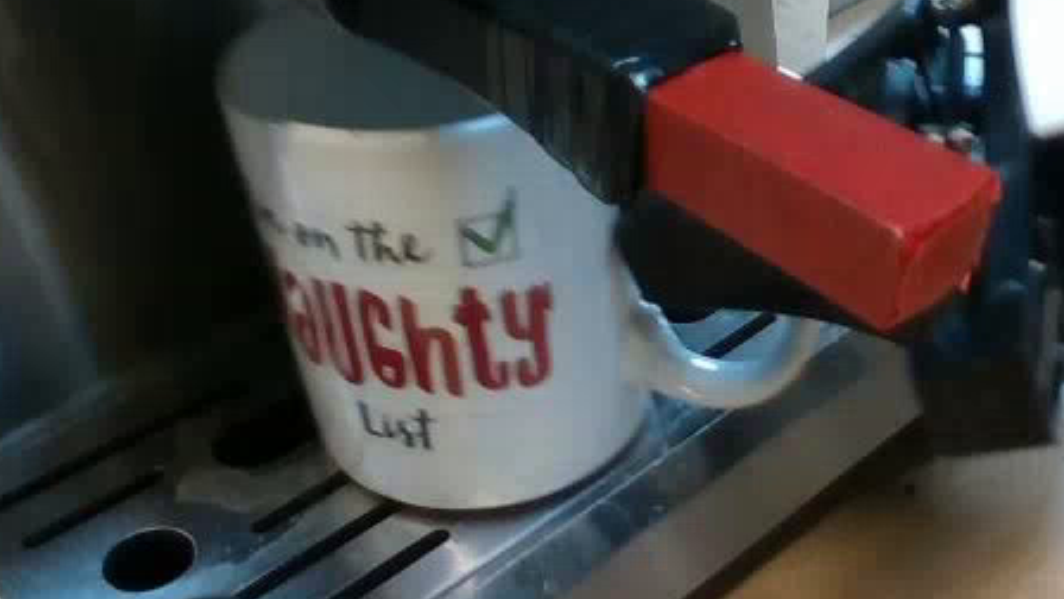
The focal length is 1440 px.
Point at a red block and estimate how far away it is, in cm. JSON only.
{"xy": [856, 205], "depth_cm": 17.5}
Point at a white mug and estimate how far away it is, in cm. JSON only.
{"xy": [480, 348], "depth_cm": 29.6}
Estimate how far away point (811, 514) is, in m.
0.40
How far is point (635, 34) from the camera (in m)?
0.20
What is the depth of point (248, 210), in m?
0.36
